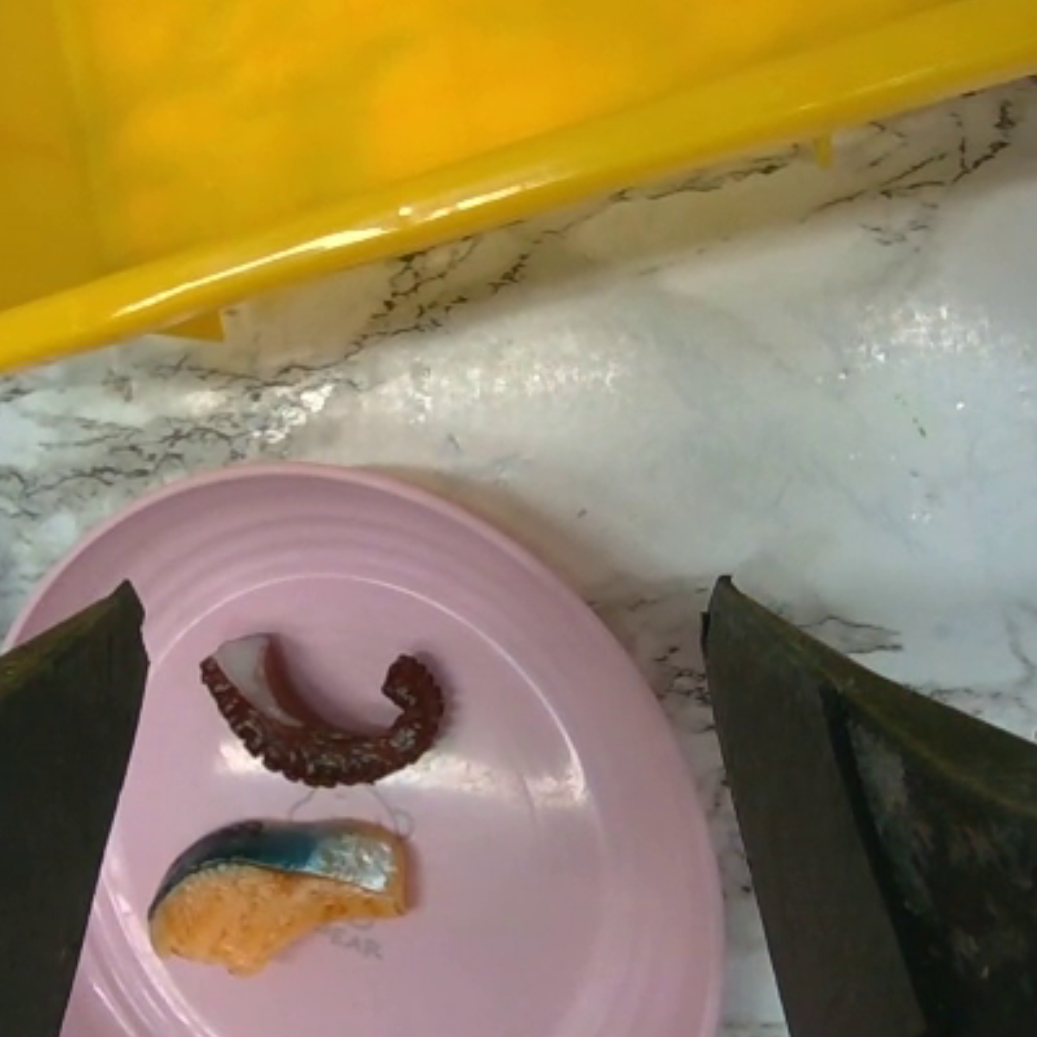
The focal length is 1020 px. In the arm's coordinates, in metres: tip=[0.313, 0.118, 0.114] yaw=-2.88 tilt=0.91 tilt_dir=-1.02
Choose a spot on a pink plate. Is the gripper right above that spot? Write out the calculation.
Pink plate: at (550, 965)
Where the gripper would land: (554, 573)
Error right in the picture ≈ -0.009 m
Error up in the picture ≈ -0.098 m
Picture right, in the arm's axes = (cos(yaw), sin(yaw)) = (cos(-2.88), sin(-2.88)) = (-0.966, -0.259)
Picture up, in the arm's axes = (-sin(yaw), cos(yaw)) = (0.259, -0.966)
Move = error right × picture right + error up × picture up = -0.009 × (-0.966, -0.259) + (-0.098) × (0.259, -0.966) = (-0.017, 0.097) m
New position = tip + move = (0.313, 0.118) + (-0.017, 0.097) = (0.296, 0.215) m
Length of the move = √((-0.017)² + 0.097²) = 0.098 m
Lined up (within 0.02 m)? 0.098 ≥ 0.02, so no
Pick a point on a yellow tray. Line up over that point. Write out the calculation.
Yellow tray: at (172, 89)
Where the gripper would land: (554, 573)
Error right in the picture ≈ -0.108 m
Error up in the picture ≈ 0.126 m
Picture right, in the arm's axes = (cos(yaw), sin(yaw)) = (cos(-2.88), sin(-2.88)) = (-0.966, -0.259)
Picture up, in the arm's axes = (-sin(yaw), cos(yaw)) = (0.259, -0.966)
Move = error right × picture right + error up × picture up = -0.108 × (-0.966, -0.259) + 0.126 × (0.259, -0.966) = (0.137, -0.094) m
New position = tip + move = (0.313, 0.118) + (0.137, -0.094) = (0.450, 0.024) m
Length of the move = √(0.137² + (-0.094)²) = 0.166 m
Lined up before moving (within 0.02 m)? 0.166 ≥ 0.02, so no
